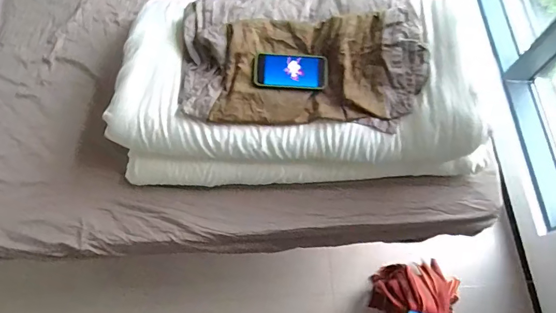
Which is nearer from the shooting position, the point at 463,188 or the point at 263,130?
the point at 263,130

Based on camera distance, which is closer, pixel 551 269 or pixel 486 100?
pixel 551 269

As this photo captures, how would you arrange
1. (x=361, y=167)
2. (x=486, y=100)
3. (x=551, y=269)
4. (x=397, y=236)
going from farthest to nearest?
(x=486, y=100), (x=551, y=269), (x=397, y=236), (x=361, y=167)

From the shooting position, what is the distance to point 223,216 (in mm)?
1037

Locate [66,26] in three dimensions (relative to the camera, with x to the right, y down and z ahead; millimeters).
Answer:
(-626, -383, 1179)

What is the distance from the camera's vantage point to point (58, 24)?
1.18 metres

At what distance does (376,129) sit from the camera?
0.90m

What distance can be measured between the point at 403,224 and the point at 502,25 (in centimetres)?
102.5

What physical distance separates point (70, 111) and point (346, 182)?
0.79 m

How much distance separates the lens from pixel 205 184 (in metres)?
0.99

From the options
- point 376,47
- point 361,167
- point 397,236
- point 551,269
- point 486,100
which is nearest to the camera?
point 376,47

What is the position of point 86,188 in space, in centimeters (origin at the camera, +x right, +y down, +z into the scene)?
(-49.3, 8.2, 103.0)

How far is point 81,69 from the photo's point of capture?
1.13 meters

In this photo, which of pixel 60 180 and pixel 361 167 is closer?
pixel 361 167

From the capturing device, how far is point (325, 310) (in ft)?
4.85

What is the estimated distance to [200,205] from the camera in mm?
1029

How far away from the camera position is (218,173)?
0.97m

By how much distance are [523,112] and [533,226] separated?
1.414 feet

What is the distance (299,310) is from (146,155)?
0.92 metres

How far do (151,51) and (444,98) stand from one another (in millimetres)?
666

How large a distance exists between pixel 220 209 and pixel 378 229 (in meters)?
0.42

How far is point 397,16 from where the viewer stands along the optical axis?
0.89m

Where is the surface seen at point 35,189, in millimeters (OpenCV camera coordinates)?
(-661, 90, 1090)
